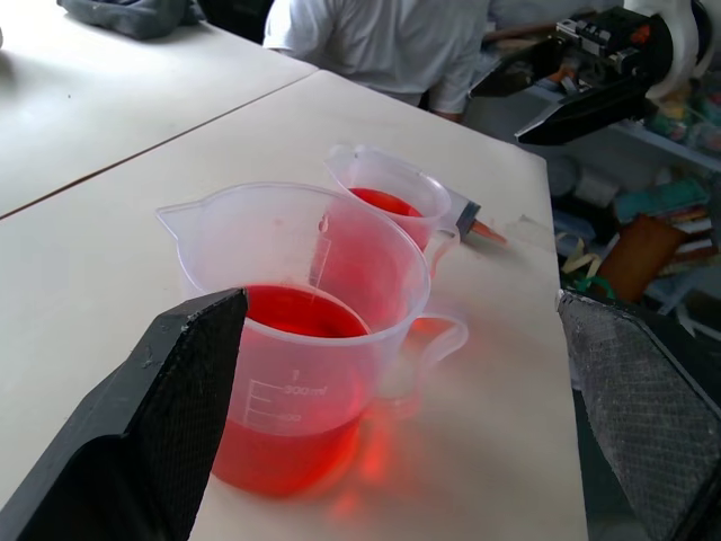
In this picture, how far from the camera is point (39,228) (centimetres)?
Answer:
about 27.1 centimetres
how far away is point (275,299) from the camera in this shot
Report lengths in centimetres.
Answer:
about 22.2 centimetres
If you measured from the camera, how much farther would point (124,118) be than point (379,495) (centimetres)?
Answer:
about 18.9 centimetres
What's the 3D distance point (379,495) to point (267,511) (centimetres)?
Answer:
about 5.3 centimetres
